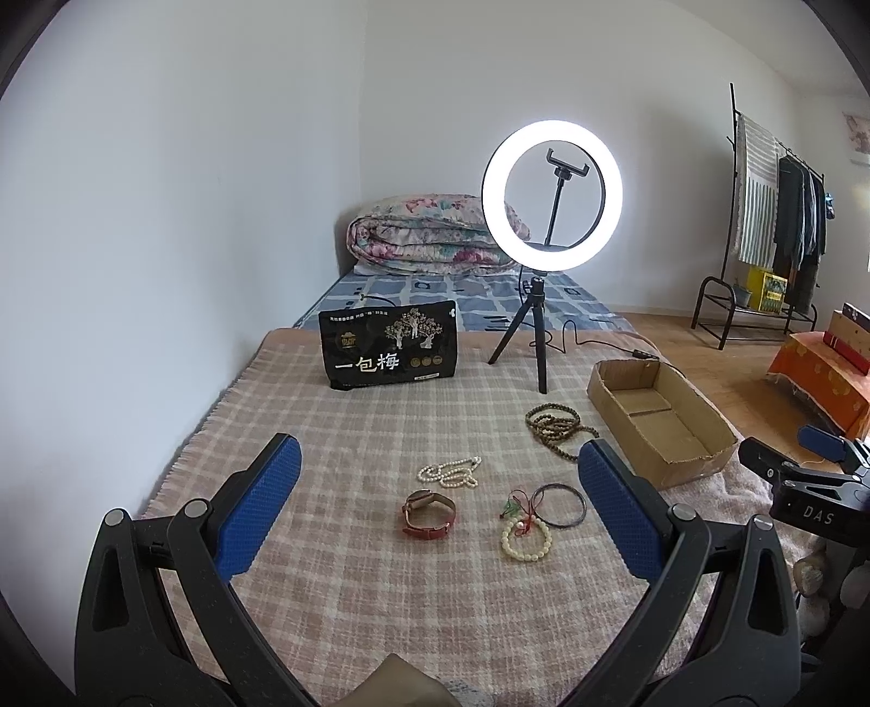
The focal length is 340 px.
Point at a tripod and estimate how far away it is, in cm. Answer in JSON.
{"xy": [566, 170], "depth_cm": 44.6}
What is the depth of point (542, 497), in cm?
36.1
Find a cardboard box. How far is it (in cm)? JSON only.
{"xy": [672, 435], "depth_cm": 43.2}
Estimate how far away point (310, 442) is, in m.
0.444
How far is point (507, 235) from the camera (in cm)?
49.9
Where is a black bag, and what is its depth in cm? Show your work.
Location: (370, 345)
Endpoints: (322, 351), (456, 339)
Apparent size = sqrt((456 - 322)**2 + (351 - 339)**2) = 135 px
Actual size ~ 23.3 cm
Depth = focal length * actual size / apparent size = 340 * 23.3 / 135 = 58.7 cm
